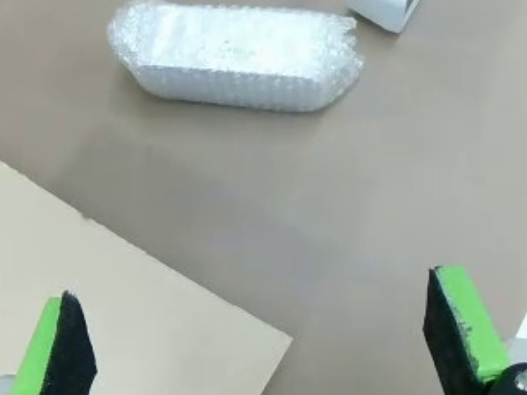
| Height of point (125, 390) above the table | 110 millimetres. |
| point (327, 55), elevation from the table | 77 millimetres. |
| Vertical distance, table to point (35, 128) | 0 millimetres. |
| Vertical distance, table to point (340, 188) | 0 millimetres. |
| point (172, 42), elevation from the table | 79 millimetres. |
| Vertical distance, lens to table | 465 millimetres. |
